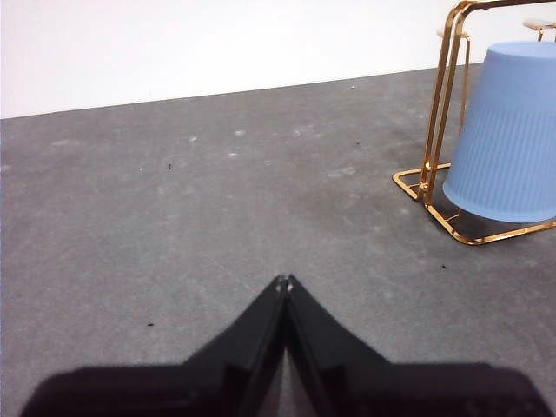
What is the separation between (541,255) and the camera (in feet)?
1.02

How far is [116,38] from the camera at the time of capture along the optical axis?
657 millimetres

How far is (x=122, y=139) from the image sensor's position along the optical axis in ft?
1.88

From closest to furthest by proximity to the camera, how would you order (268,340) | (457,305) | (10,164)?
1. (268,340)
2. (457,305)
3. (10,164)

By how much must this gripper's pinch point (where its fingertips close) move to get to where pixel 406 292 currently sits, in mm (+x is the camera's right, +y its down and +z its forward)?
(89, 34, 156)

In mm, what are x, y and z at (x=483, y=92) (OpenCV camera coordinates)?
(135, -79, 268)

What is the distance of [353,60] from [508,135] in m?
0.53

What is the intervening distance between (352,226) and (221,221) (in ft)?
0.41

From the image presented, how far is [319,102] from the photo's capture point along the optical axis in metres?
0.65

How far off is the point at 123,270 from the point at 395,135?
1.210ft

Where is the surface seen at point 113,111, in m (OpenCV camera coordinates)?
(-0.294, -0.168, 0.682)

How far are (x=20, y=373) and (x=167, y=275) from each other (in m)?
0.11

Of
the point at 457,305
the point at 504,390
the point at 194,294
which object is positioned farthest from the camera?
the point at 194,294

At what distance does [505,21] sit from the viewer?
0.74 m

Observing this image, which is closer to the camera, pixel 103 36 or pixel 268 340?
pixel 268 340

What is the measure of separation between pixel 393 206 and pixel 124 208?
273mm

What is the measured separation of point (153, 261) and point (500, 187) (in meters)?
0.28

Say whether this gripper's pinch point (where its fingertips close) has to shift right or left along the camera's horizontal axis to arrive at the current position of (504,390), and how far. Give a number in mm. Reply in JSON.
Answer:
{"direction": "right", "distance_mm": 29}

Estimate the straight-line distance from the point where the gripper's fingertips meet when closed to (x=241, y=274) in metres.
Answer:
0.19

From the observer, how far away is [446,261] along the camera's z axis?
0.31 m

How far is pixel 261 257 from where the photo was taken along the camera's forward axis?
33.1cm

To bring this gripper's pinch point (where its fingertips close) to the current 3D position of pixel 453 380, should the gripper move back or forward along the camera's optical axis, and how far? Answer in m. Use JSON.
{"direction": "back", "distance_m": 0.079}

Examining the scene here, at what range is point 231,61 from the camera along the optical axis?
2.315 feet

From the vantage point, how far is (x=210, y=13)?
0.66 meters

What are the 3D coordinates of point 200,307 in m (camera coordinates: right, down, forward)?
(-0.062, 0.073, 0.290)

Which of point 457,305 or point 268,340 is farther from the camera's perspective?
point 457,305
